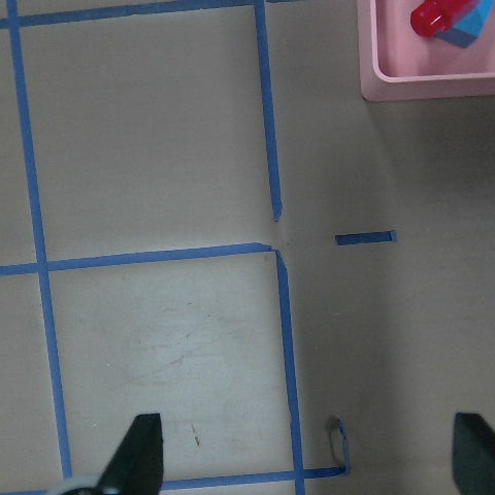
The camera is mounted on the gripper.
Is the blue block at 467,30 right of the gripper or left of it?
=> Right.
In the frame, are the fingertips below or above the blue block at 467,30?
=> Below.
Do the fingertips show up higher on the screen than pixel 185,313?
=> No.
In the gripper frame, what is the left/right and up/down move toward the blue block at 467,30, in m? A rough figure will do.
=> 0.16 m to the right and 0.22 m up.
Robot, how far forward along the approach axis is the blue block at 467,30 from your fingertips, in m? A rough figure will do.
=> 0.29 m.
